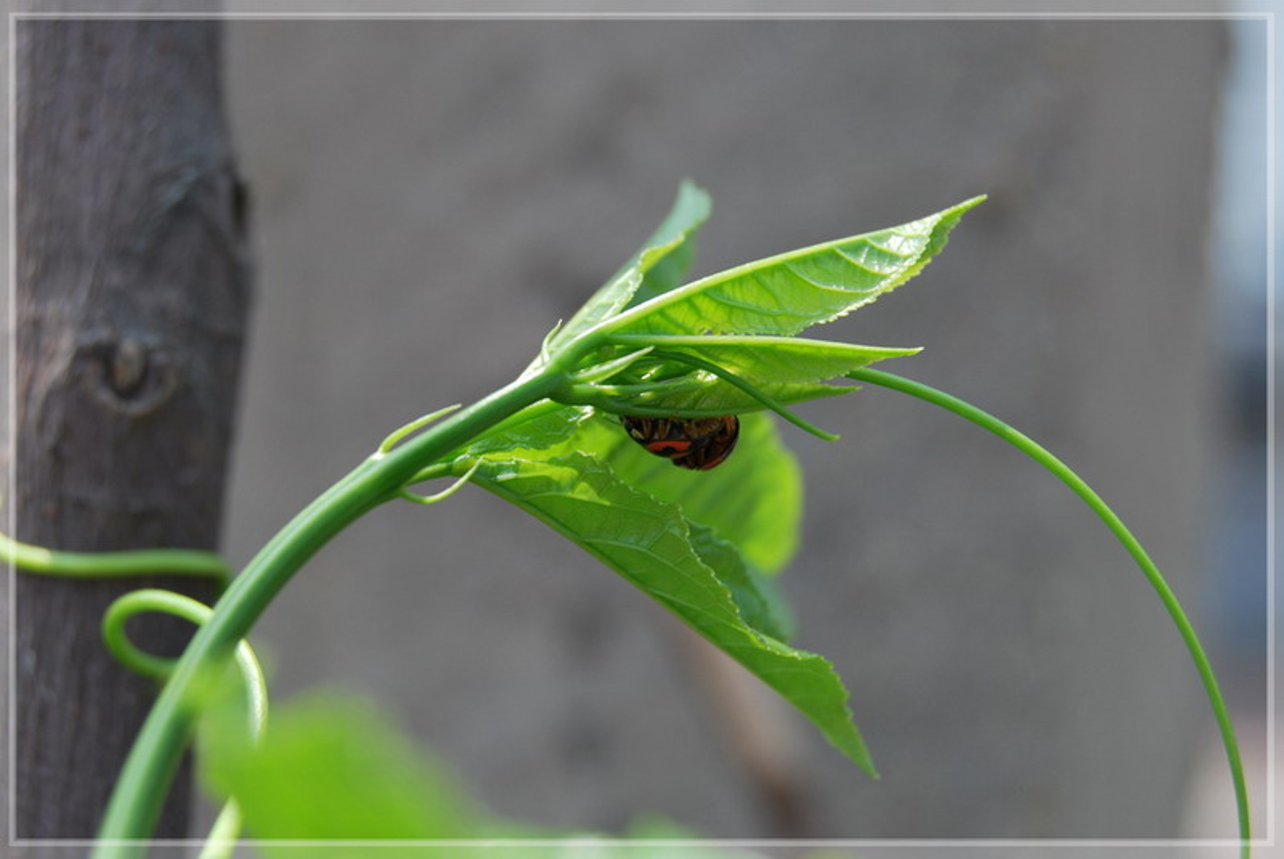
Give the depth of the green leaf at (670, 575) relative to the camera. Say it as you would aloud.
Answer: Ten centimetres.
